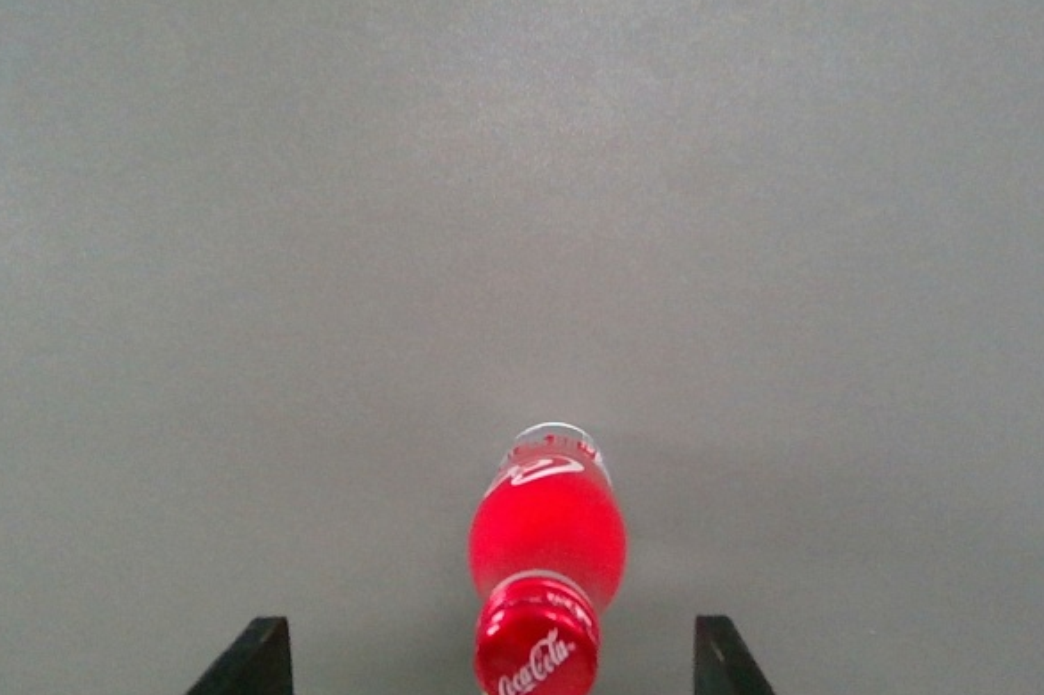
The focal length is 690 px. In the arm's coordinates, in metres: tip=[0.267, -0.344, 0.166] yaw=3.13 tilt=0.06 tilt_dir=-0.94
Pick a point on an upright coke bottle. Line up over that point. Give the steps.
Upright coke bottle: at (547, 588)
Going straight down, the gripper lands at: (485, 628)
Gap right in the image ≈ 0.015 m
Gap up in the image ≈ 0.011 m
Image right, in the arm's axes = (cos(yaw), sin(yaw)) = (cos(3.13), sin(3.13)) = (-1.000, 0.012)
Image up, in the arm's axes = (-sin(yaw), cos(yaw)) = (-0.012, -1.000)
Move = gap right × image right + gap up × image up = 0.015 × (-1.000, 0.012) + 0.011 × (-0.012, -1.000) = (-0.015, -0.011) m
Goal = tip + move = (0.267, -0.344) + (-0.015, -0.011) = (0.252, -0.355) m
Distance to move = √((-0.015)² + (-0.011)²) = 0.019 m
Lined up already (within 0.02 m)? 0.019 < 0.02, so yes
